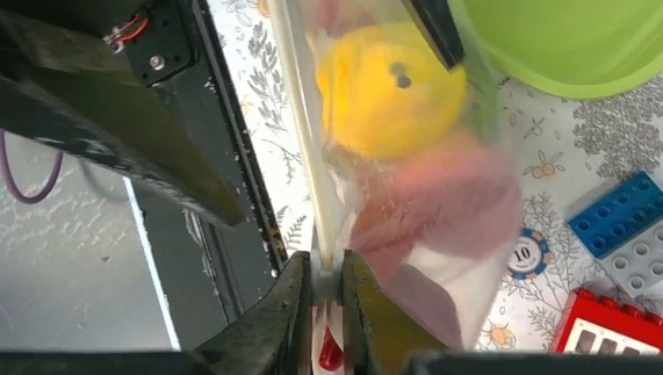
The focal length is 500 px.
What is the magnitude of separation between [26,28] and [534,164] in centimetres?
35.6

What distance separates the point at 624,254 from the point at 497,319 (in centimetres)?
10.7

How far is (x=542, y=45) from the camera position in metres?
0.394

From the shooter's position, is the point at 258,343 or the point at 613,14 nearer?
the point at 258,343

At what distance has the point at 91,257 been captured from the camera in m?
0.521

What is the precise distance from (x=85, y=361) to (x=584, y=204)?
406mm

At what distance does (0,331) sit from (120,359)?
652mm

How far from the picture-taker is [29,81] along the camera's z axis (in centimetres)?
11.8

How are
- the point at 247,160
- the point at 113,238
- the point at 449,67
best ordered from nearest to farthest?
the point at 449,67 → the point at 247,160 → the point at 113,238

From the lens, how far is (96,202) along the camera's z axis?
52.3cm

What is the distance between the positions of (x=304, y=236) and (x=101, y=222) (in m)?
0.225

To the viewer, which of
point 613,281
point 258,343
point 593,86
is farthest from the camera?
point 613,281

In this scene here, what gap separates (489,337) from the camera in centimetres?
39.7

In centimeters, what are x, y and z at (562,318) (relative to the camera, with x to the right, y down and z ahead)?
(17.7, 10.1, 38.1)

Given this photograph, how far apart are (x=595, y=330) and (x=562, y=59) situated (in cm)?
20.3

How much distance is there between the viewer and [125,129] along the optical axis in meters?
0.141

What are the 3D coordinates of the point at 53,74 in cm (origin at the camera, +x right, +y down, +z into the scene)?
(-7.1, -2.9, 12.8)

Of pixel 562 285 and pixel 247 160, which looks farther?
pixel 247 160

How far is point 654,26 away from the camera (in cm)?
36.8

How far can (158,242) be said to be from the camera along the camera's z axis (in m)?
0.494

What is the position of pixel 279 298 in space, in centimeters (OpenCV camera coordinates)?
(-1.1, 2.3, 10.1)

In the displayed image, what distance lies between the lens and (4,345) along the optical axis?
553mm
